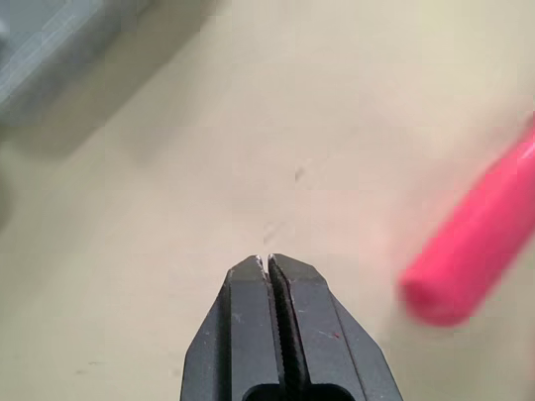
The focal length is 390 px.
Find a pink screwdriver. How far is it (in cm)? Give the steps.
Pixel: (480, 252)
Opposite edges: (464, 196), (524, 243)
Span in the image = √((524 - 464)² + (243 - 196)²) = 76 px
Actual span ≈ 2.2 cm
Depth = focal length · actual span / span in the image = 390 · 2.2 / 76 = 11.3 cm
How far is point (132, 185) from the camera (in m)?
0.12
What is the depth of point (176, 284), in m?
0.12
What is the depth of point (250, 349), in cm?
6.4
